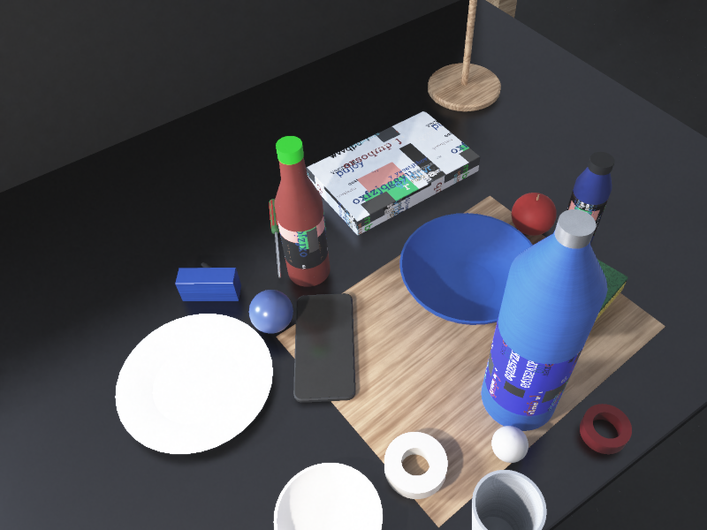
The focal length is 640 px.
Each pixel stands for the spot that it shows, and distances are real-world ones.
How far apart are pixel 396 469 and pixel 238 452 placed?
0.610 ft

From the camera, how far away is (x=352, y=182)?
970 mm

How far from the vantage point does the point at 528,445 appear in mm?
706

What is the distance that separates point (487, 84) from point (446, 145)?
199 mm

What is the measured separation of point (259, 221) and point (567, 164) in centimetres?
49.4

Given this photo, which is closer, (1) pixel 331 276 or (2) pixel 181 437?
(2) pixel 181 437

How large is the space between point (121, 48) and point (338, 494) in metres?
0.740

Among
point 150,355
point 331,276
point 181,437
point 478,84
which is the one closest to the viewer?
point 181,437

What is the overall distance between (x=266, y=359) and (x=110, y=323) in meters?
0.231

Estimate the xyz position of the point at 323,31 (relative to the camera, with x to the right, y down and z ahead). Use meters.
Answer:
(-0.055, -0.435, 1.192)

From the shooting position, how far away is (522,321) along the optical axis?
59.1 cm

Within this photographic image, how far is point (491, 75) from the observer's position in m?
1.150

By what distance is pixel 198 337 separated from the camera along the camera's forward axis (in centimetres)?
83.7

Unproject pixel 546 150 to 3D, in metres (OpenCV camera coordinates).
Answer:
(0.313, -0.186, 1.041)

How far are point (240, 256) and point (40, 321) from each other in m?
0.284

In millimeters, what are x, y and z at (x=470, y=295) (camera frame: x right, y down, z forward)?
(157, 41, 863)

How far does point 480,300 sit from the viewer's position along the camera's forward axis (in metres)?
0.857

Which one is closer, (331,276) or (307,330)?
(307,330)

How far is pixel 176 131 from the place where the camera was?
1.114 m

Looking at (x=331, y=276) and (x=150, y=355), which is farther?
(x=331, y=276)

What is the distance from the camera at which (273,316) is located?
2.638 feet

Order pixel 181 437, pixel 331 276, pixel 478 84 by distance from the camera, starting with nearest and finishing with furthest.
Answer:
1. pixel 181 437
2. pixel 331 276
3. pixel 478 84

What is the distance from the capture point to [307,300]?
864 mm
